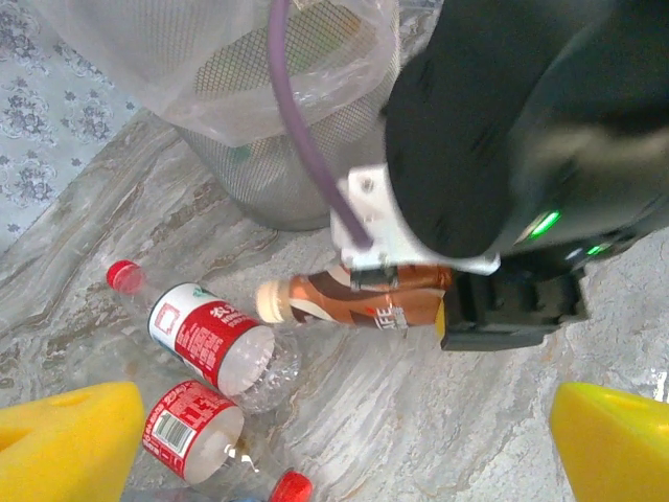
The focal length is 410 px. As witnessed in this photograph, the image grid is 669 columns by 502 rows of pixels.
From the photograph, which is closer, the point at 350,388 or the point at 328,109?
the point at 328,109

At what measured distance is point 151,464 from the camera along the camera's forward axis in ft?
1.13

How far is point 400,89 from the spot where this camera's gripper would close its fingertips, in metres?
0.08

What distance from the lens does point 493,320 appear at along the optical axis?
189 mm

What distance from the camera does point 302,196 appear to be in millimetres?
375

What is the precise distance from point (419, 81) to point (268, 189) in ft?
0.87

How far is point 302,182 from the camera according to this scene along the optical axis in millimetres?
355

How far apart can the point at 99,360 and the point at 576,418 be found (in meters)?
0.44

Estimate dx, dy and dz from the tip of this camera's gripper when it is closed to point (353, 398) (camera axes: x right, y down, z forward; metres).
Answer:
(0.010, 0.087, 0.245)

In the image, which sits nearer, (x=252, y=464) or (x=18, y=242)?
(x=252, y=464)

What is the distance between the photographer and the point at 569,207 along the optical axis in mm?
97

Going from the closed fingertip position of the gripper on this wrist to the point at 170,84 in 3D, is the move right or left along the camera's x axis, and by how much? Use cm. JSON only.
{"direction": "left", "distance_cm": 9.5}

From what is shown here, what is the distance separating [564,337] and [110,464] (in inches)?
13.25

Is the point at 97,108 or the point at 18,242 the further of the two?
the point at 97,108

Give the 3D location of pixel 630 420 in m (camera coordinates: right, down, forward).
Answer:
(0.050, 0.029, 0.070)

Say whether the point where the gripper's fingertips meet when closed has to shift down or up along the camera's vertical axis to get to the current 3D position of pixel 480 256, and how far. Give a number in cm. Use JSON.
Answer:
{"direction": "up", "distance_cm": 3.4}

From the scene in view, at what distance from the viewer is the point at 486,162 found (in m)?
0.09

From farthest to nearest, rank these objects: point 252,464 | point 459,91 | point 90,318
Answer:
point 90,318 → point 252,464 → point 459,91

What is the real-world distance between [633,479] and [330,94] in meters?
0.26

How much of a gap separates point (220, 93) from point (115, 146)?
0.43 m

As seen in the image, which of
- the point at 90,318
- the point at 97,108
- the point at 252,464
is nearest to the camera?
the point at 252,464

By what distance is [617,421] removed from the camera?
71 mm

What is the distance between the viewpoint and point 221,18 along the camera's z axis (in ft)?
0.65

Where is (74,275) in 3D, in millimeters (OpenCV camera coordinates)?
(-310, 28, 475)

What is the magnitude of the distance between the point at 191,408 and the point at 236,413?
0.04 m

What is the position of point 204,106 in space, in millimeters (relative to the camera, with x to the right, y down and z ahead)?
(-80, -86, 242)

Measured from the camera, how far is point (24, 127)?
0.50 metres
